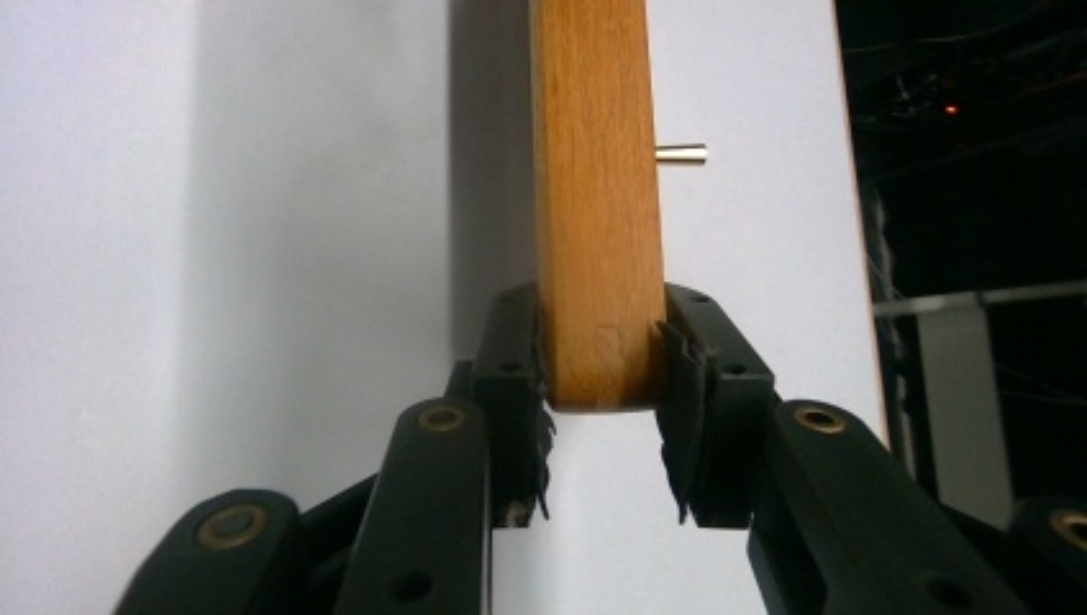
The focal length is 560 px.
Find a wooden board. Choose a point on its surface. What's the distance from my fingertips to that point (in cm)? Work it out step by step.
Where the fingertips would meet: pixel (586, 339), depth ≈ 11.2 cm
Wooden board: pixel (598, 213), depth ≈ 10.0 cm
Ahead = object depth - fingertip depth = 10.0 - 11.2 = -1.2 cm
Right of the fingertips ≈ 0.1 cm
Down from the fingertips ≈ -2.3 cm
Distance = √(ahead² + right² + down²) = √((-1.2)² + 0.1² + (-2.3)²) = 2.6 cm
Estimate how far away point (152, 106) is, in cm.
14.2
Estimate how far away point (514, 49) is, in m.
0.220
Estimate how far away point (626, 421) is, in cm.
23.5
